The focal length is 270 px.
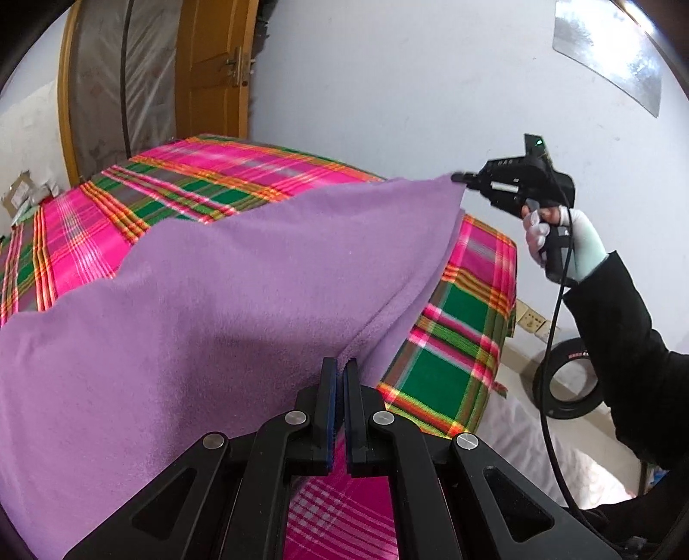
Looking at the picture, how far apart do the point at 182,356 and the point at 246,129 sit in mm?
1120

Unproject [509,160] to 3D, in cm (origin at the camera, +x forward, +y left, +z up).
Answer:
(25.4, -21.1, 17.2)

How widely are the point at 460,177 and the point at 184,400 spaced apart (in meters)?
0.41

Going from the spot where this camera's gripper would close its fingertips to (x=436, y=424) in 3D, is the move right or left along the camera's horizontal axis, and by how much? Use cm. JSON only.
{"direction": "right", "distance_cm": 5.3}

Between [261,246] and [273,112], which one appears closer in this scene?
[261,246]

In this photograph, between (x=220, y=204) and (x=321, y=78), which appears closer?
(x=220, y=204)

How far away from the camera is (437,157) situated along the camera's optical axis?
77.1 centimetres

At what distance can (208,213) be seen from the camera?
0.25 m

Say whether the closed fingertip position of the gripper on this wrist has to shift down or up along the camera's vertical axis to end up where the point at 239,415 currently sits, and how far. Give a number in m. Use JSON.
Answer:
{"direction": "down", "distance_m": 0.024}

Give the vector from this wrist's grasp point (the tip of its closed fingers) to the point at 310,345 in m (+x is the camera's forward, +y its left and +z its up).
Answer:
(0.012, 0.017, 0.008)

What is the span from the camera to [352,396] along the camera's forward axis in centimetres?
9.0

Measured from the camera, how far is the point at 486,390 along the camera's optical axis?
0.496ft

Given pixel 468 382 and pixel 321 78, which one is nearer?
pixel 468 382

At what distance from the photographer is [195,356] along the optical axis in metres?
0.12

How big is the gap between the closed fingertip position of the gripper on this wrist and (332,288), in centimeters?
5.9

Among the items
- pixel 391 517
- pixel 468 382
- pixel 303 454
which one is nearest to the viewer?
pixel 303 454

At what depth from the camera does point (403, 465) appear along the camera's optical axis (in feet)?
0.18

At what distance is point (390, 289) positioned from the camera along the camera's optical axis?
184 millimetres

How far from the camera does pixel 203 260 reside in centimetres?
16.6

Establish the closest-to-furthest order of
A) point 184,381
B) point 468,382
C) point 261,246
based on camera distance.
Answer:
point 184,381
point 468,382
point 261,246

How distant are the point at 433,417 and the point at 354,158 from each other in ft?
3.40

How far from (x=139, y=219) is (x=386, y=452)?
329 millimetres

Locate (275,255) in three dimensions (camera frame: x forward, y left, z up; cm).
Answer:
(18.6, 4.8, 2.9)

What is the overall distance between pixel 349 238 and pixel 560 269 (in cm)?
23.9

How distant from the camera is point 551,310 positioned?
776mm

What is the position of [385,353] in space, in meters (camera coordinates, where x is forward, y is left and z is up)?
(0.154, -0.026, -0.034)

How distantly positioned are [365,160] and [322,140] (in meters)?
0.23
